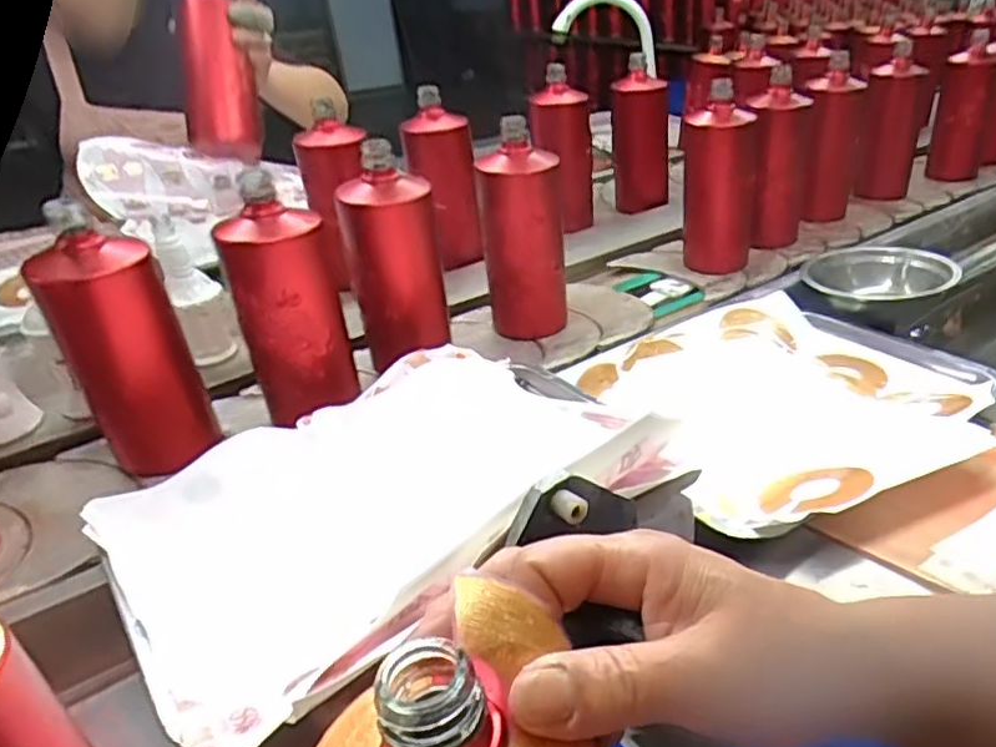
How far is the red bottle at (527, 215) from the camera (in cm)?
76.7
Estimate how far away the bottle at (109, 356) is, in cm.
57.5
